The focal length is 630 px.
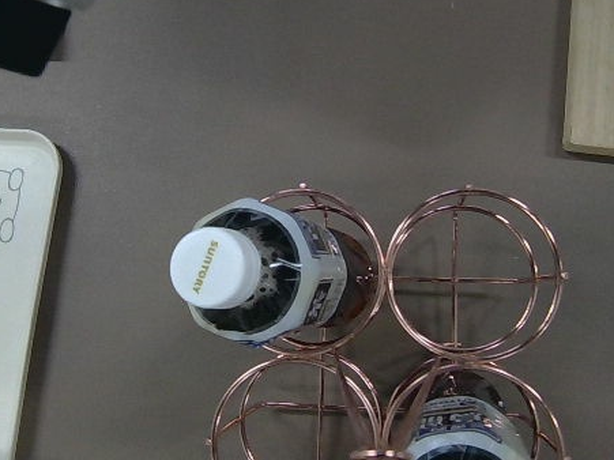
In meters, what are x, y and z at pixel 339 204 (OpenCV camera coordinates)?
(0.023, -0.018, 0.452)

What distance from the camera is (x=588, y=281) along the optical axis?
439 mm

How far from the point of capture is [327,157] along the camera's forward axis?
0.480m

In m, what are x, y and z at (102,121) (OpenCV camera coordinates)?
(-0.163, -0.087, 0.507)

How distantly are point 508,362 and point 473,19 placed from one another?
26.1cm

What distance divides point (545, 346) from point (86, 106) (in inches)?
15.47

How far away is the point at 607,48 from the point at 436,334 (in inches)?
9.61

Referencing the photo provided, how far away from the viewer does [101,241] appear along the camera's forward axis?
486 millimetres

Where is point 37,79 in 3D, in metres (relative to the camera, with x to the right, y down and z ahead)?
(-0.222, -0.124, 0.521)

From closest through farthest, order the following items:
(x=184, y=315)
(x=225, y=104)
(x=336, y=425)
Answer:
(x=336, y=425) < (x=184, y=315) < (x=225, y=104)

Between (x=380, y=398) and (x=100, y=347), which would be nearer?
(x=380, y=398)

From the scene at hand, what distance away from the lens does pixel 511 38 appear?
1.583ft

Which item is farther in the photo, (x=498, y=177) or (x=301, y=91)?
(x=301, y=91)

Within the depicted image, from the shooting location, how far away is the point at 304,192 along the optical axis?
0.469 meters

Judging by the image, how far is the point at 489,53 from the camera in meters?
0.482

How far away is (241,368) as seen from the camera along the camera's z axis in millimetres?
454

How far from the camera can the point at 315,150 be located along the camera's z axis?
482mm

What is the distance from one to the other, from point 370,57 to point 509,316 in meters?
0.221

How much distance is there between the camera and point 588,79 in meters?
0.456

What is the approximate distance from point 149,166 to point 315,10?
0.182m

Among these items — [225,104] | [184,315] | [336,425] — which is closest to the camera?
[336,425]

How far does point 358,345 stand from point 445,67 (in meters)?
0.221

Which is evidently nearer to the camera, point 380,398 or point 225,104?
point 380,398
